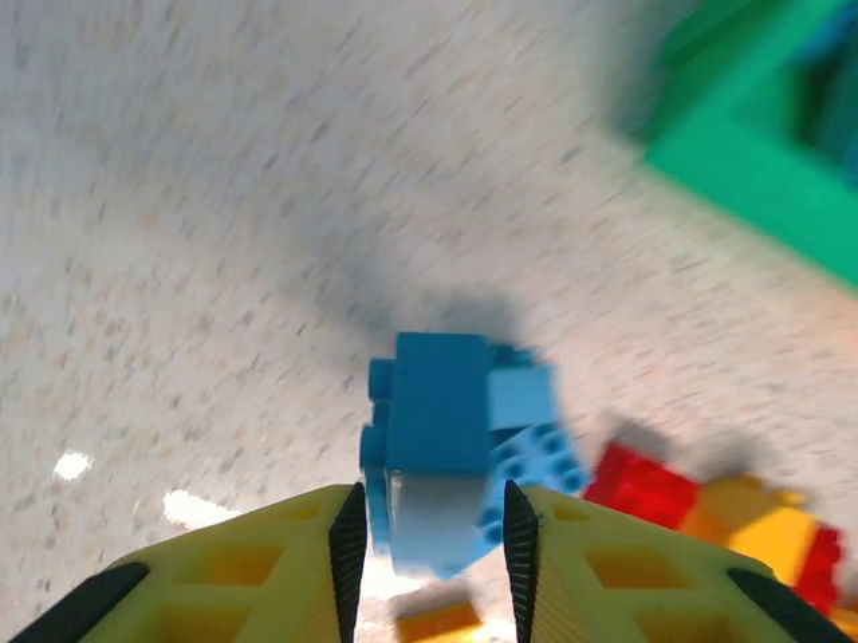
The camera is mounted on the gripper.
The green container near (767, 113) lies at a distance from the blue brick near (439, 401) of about 201 millimetres.
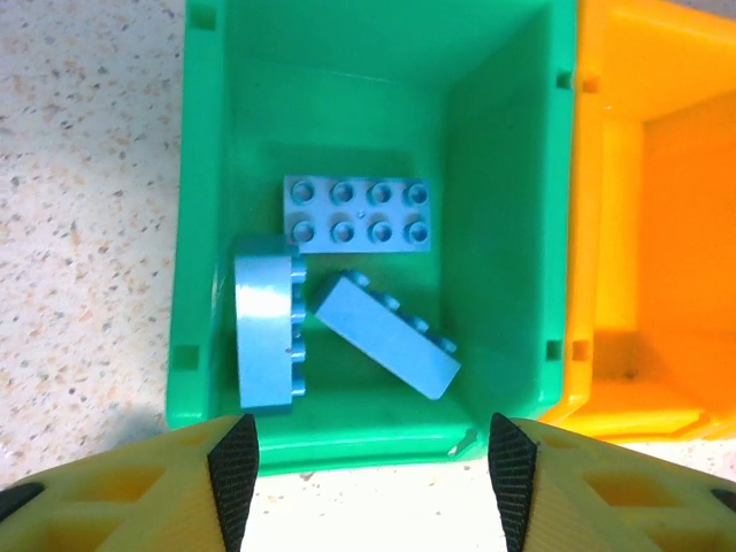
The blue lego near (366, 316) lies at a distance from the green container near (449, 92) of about 115 millimetres.
